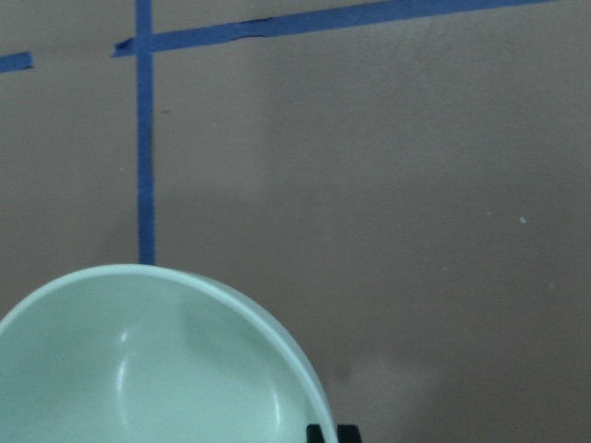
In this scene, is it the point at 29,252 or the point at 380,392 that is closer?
the point at 380,392

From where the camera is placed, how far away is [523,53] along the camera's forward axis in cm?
18.9

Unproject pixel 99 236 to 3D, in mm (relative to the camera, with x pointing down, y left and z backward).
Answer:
(9, 107, -231)

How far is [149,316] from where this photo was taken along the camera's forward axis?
0.612ft

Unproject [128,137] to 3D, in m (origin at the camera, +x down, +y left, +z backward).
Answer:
(-0.045, 0.090, -0.229)

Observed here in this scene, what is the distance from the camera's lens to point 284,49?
0.697 ft

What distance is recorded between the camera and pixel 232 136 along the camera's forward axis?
0.711ft

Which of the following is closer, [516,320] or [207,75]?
[516,320]

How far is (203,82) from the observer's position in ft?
0.725

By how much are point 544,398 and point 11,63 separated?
0.327 metres

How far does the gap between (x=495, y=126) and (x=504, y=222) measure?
0.043 meters

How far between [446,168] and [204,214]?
119 millimetres

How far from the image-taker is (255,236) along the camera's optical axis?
21.2cm

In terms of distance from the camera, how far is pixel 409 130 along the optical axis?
0.651 feet

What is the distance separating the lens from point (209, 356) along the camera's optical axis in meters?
0.188

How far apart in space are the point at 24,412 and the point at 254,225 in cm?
12.4

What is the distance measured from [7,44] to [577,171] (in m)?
0.308

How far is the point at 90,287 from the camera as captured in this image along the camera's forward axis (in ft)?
0.572

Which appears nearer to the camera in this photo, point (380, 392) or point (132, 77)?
point (380, 392)

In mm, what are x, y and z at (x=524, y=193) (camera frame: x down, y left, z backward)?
(-12, -100, -187)

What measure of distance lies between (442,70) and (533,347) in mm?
129
